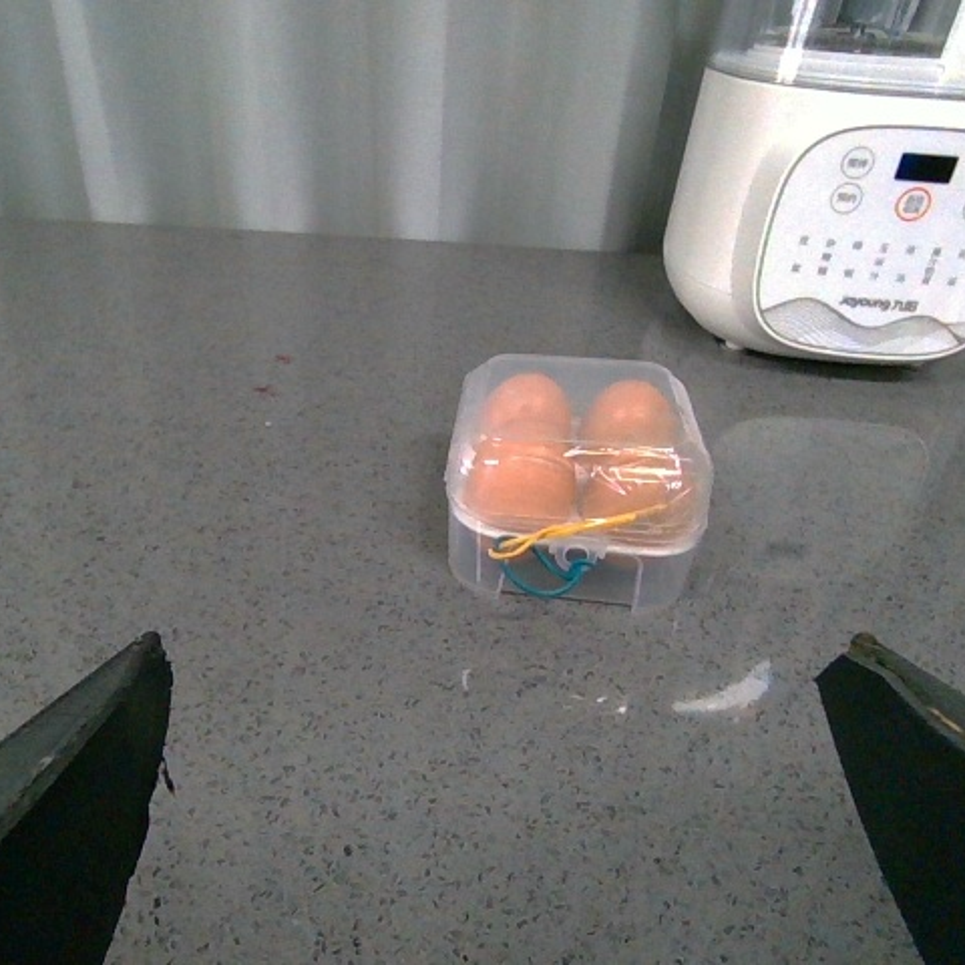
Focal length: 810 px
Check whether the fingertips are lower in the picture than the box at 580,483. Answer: yes
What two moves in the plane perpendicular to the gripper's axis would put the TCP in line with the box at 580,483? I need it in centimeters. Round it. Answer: right 5 cm; down 8 cm
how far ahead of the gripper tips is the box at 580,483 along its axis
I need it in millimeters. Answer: 187 mm
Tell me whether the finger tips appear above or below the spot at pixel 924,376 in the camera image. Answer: below
